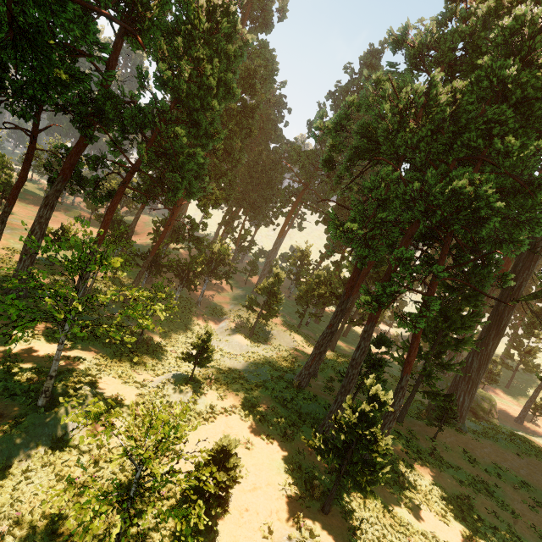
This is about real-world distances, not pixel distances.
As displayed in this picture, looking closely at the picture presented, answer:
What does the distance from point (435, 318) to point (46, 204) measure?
96.6 ft

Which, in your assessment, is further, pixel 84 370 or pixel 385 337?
pixel 385 337

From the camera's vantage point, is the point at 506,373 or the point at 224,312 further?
the point at 506,373

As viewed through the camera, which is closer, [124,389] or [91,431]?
[91,431]

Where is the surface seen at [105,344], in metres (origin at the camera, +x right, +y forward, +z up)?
(-11.46, 18.77, -5.07)

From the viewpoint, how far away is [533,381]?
2018 inches

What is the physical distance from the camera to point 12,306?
28.6 ft

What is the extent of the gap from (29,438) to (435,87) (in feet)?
74.3

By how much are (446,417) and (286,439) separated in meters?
13.9

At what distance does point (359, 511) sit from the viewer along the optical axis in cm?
1238

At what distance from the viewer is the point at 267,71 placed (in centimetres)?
3756

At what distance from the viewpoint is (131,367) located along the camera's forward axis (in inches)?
685

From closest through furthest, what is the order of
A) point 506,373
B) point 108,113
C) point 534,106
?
point 534,106, point 108,113, point 506,373

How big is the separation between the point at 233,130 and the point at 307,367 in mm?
27310

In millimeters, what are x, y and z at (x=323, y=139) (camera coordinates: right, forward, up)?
(8008, 41000, 19923)

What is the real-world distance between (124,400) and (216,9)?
76.3ft

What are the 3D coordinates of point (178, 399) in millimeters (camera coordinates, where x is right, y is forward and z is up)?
(-5119, 14961, -7083)

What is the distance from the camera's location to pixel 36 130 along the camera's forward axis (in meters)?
18.9

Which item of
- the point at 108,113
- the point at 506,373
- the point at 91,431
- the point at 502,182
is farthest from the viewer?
the point at 506,373

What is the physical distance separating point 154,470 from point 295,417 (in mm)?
12666

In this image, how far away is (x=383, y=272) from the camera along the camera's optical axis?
1284 inches

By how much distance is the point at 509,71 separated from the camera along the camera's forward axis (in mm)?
11023

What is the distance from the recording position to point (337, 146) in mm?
18594
